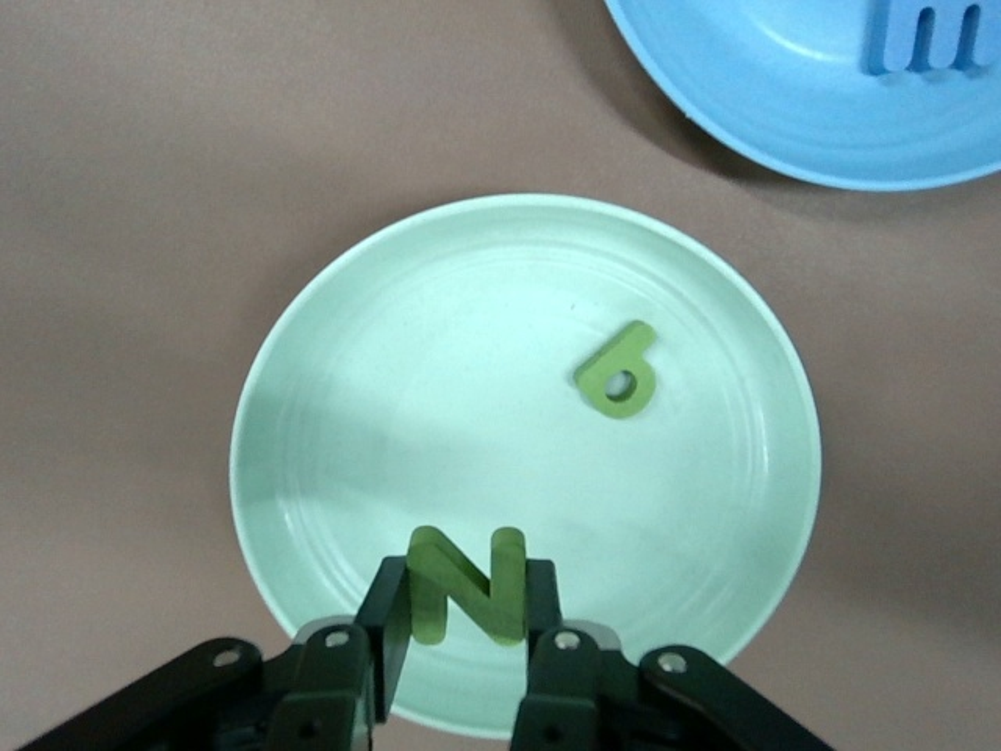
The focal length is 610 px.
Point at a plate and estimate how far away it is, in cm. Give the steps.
Position in the image: (412, 398)
Endpoints: (241, 400), (818, 444)
Size in pixels = sqrt((818 - 241)^2 + (444 - 400)^2) = 579 px
True size ≈ 18.8 cm
Distance = focal length * true size / size in pixels = 610 * 18.8 / 579 = 19.8 cm
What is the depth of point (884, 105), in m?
0.196
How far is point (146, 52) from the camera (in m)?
0.189
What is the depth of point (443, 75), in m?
0.193
